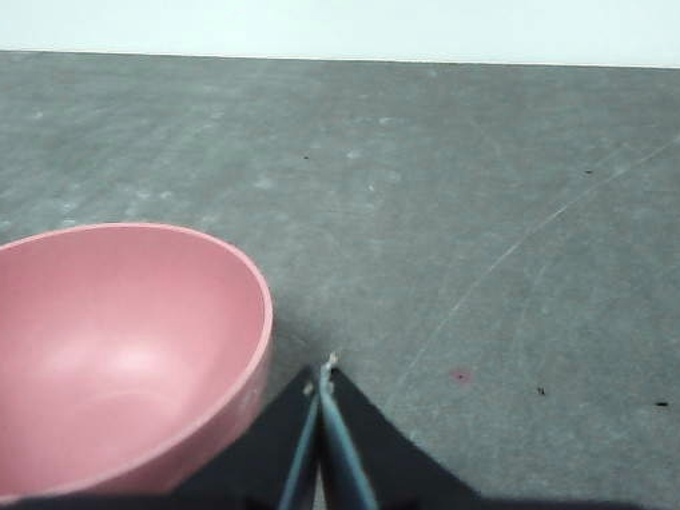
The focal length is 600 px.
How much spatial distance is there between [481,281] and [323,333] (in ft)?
0.340

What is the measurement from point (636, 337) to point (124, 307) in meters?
0.261

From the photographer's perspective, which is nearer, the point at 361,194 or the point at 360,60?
the point at 361,194

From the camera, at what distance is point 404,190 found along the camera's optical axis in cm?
46.1

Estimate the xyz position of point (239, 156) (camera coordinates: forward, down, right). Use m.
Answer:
(0.515, -0.084, -0.086)

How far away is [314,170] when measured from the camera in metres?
0.493

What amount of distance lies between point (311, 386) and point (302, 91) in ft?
1.891

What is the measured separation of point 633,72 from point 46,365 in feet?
2.205

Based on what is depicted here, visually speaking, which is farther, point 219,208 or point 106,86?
point 106,86

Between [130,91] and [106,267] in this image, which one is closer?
[106,267]

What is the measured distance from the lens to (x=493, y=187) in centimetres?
46.3

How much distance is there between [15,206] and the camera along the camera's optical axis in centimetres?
44.3

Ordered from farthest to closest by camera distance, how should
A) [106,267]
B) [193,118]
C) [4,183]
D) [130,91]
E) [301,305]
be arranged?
1. [130,91]
2. [193,118]
3. [4,183]
4. [301,305]
5. [106,267]

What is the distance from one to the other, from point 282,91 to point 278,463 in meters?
0.608

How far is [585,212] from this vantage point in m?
0.428

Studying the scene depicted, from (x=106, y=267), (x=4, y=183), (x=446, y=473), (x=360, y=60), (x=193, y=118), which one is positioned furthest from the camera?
(x=360, y=60)

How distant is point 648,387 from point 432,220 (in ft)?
0.582

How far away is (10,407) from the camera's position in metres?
0.258

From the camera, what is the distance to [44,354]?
10.81 inches

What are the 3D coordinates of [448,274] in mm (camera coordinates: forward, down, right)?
(369, 12, 66)

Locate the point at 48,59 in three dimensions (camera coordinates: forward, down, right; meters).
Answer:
(0.768, -0.251, -0.373)

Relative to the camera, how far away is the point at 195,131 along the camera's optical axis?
0.566 metres

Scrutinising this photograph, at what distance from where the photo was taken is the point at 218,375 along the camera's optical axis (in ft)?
0.872
